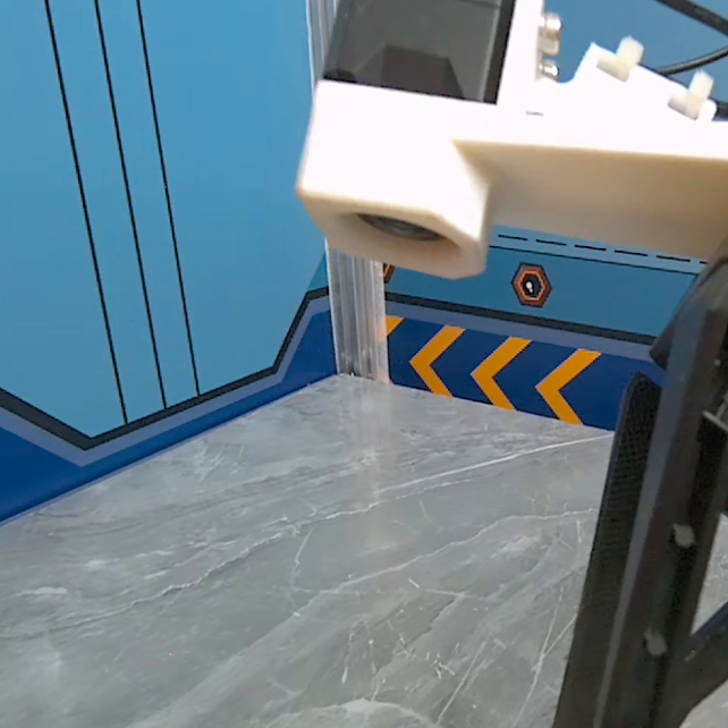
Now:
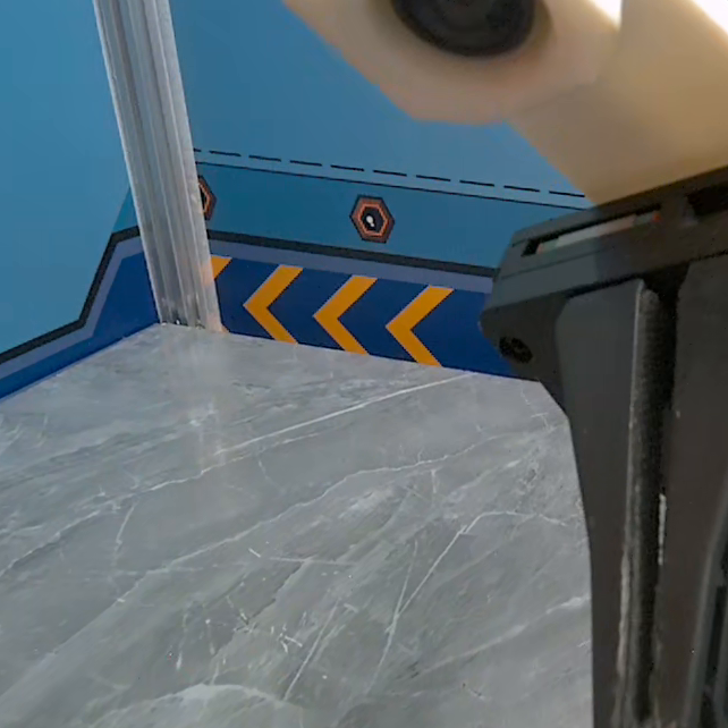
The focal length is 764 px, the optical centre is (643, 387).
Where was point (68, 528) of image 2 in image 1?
[256, 546]
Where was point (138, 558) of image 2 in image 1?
[313, 578]
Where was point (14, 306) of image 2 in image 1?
[223, 351]
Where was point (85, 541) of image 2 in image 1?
[269, 559]
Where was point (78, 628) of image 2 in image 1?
[260, 636]
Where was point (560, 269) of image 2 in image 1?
moved
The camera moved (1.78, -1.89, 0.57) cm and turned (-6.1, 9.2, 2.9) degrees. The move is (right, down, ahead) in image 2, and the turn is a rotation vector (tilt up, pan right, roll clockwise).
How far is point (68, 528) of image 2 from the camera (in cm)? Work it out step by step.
Same point in image 1: (256, 546)
Lens distortion: small, but non-square pixels can throw off triangulation
Depth by eye ≈ 48.1 cm
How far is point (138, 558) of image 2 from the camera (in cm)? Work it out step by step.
Same point in image 1: (313, 578)
Lens distortion: small, but non-square pixels can throw off triangulation
Depth by eye ≈ 46.1 cm
